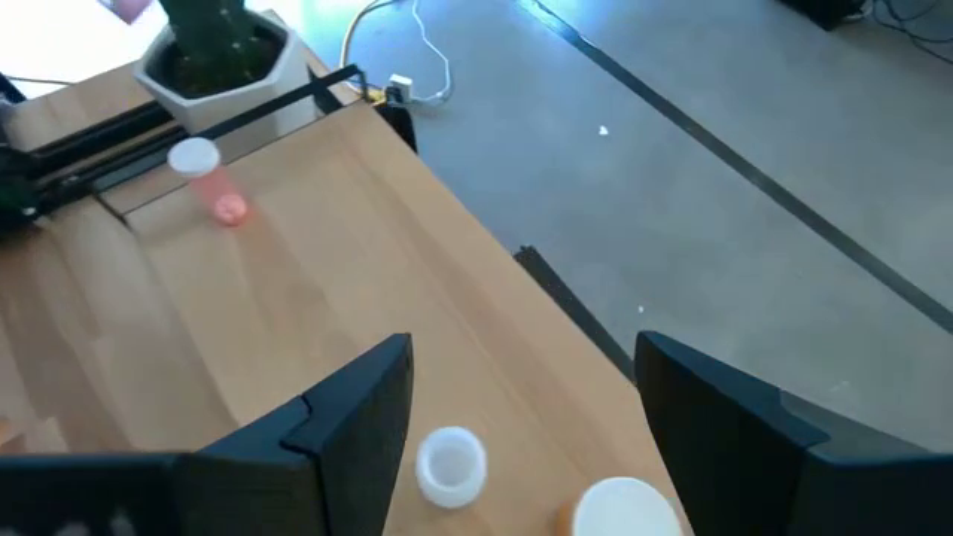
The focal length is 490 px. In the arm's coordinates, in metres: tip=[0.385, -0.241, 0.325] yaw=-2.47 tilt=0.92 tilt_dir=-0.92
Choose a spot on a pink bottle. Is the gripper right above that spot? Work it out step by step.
Pink bottle: at (194, 155)
Spot straight below the gripper: (497, 477)
Offset right in the image ~ -0.183 m
Offset up in the image ~ 0.166 m
Image right, in the arm's axes = (cos(yaw), sin(yaw)) = (cos(-2.47), sin(-2.47)) = (-0.783, -0.622)
Image up, in the arm's axes = (-sin(yaw), cos(yaw)) = (0.622, -0.783)
Move = offset right * image right + offset up * image up = -0.183 * (-0.783, -0.622) + 0.166 * (0.622, -0.783) = (0.247, -0.016) m
Goal = tip + move = (0.385, -0.241) + (0.247, -0.016) = (0.632, -0.257) m
Length of the move = sqrt(0.247**2 + (-0.016)**2) = 0.248 m
Lined up (within 0.02 m)? 0.248 >= 0.02, so no
